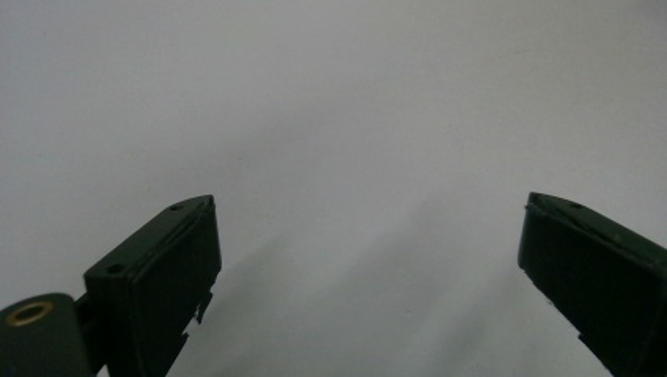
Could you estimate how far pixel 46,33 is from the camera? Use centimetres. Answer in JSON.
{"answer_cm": 17.9}

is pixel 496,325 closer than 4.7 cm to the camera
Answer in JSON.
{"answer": false}

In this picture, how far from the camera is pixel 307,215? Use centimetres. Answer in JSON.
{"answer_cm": 13.3}

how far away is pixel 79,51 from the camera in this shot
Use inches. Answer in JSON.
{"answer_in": 6.8}

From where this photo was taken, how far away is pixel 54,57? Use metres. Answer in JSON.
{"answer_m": 0.170}

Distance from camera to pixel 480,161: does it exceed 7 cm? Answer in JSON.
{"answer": true}

